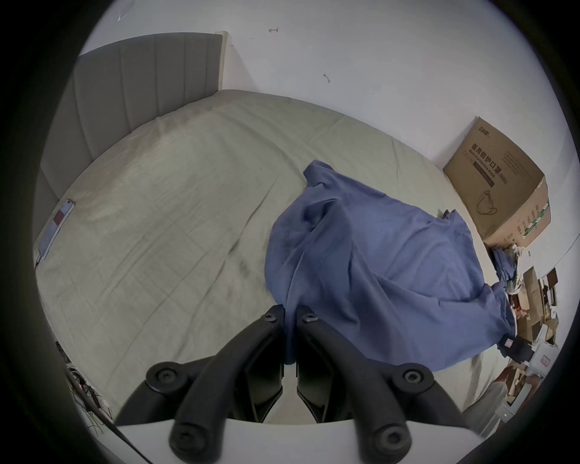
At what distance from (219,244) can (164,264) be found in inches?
3.00

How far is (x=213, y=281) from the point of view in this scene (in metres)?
0.176

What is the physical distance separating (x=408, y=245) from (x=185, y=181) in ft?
1.340

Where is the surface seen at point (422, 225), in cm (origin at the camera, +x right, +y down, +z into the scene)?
(27.8, -1.4, 29.3)

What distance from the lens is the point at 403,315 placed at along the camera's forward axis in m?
0.189

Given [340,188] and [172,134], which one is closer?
[340,188]

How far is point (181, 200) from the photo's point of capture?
0.228 m

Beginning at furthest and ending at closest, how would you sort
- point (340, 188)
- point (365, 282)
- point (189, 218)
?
point (340, 188) → point (189, 218) → point (365, 282)

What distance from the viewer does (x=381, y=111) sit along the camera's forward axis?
0.700 m

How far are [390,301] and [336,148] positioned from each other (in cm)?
39.9

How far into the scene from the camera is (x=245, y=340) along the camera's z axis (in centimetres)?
6.7

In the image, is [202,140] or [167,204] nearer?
[167,204]

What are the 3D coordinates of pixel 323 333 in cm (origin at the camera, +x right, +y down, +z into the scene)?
(1.6, 4.9, 7.3)

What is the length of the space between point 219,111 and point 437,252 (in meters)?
0.736

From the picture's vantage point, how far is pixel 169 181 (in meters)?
0.244

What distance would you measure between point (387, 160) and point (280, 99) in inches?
23.13

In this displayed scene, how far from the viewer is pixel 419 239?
0.887ft

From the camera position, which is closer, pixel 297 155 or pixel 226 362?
pixel 226 362

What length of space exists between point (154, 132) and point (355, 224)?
0.575 m

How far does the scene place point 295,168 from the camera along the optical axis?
12.76 inches

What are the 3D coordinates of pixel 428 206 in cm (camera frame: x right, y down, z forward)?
(41.0, -7.9, 39.6)

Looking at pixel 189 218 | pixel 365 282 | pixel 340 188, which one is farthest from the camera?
pixel 340 188

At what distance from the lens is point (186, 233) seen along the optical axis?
200mm
